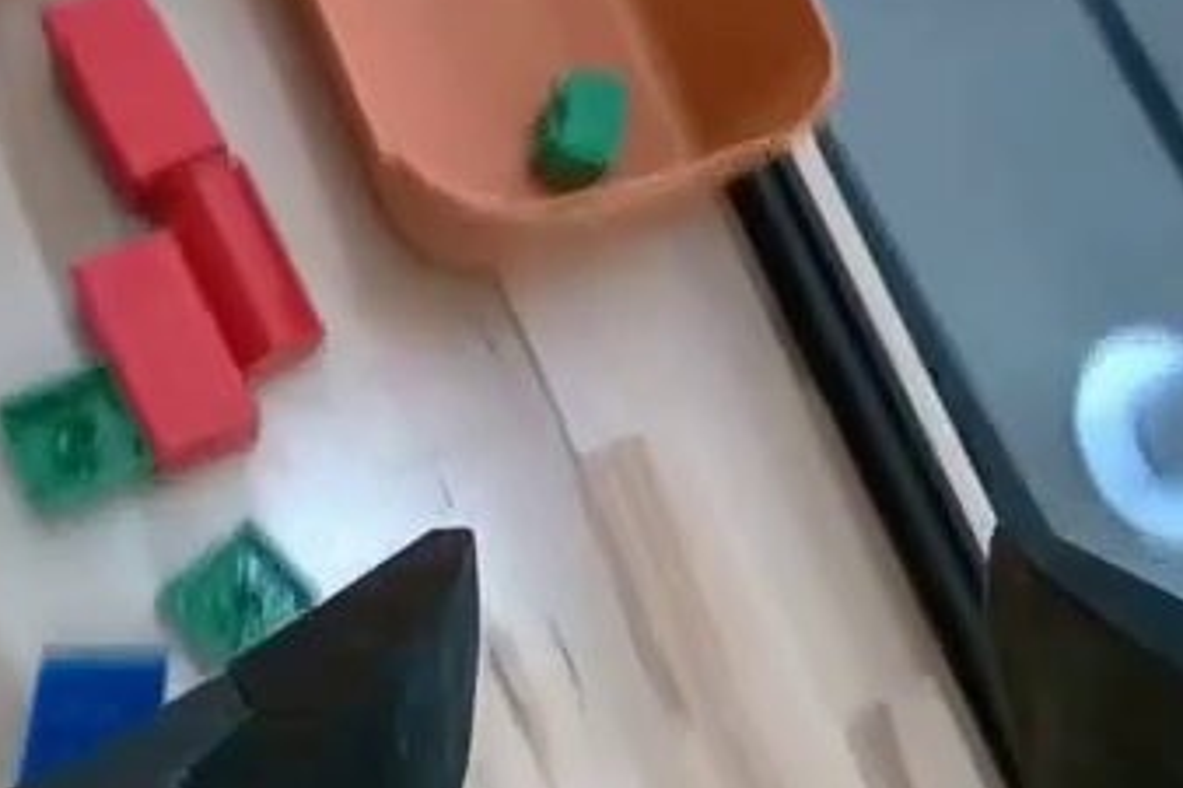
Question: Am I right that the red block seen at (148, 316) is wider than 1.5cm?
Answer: Yes.

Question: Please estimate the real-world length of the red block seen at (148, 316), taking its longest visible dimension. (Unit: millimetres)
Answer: It's about 64mm long.

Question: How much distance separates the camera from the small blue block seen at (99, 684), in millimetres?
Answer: Its depth is about 298mm.

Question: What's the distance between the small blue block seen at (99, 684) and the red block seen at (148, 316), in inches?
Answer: Best guess: 3.9in.

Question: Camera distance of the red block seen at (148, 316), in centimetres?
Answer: I'd say 31.1cm.

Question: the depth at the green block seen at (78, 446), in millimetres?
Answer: Approximately 308mm.

